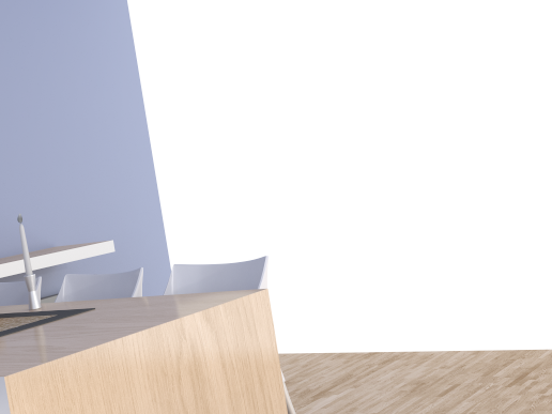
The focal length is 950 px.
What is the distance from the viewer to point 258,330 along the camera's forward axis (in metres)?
2.89

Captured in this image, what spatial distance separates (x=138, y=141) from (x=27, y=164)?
879 mm

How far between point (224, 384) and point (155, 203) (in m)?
3.31

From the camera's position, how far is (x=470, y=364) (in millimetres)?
4567

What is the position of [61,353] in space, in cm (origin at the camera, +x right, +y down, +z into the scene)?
(-53, 36, 234)

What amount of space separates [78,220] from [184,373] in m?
2.98

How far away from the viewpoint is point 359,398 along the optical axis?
4269 millimetres

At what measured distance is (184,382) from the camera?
8.56 ft

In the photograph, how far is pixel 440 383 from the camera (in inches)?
169

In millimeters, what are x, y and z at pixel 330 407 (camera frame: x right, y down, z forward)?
(239, 885, 4206)

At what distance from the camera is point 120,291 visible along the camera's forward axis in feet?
12.2

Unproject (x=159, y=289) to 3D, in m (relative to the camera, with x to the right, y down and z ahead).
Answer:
(-0.72, 0.51, 5.91)

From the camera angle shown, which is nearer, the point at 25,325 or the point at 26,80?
the point at 25,325

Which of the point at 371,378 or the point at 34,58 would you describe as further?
the point at 34,58

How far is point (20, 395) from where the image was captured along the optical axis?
7.14 ft

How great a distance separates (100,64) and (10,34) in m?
0.65

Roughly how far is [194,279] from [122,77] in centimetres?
267

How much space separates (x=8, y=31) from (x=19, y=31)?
0.26ft

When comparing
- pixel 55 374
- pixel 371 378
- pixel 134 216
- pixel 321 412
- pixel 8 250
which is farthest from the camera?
pixel 134 216

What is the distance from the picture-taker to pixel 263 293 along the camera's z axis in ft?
9.61

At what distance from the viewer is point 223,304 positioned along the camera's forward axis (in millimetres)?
2772

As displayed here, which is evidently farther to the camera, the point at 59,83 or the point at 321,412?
the point at 59,83

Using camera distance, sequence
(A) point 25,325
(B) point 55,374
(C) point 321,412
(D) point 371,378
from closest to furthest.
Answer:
(B) point 55,374 < (A) point 25,325 < (C) point 321,412 < (D) point 371,378
